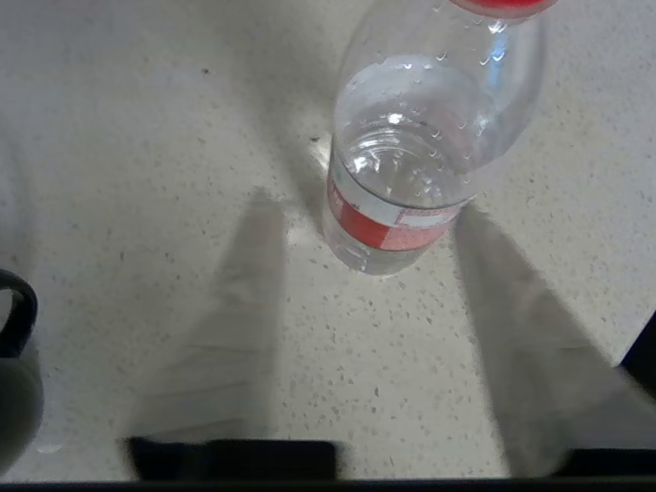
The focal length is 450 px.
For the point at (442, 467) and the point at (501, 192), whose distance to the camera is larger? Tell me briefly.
The point at (501, 192).
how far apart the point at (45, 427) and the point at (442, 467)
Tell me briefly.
Somewhere around 0.214 metres.
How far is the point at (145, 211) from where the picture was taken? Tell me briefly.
0.271 metres from the camera.
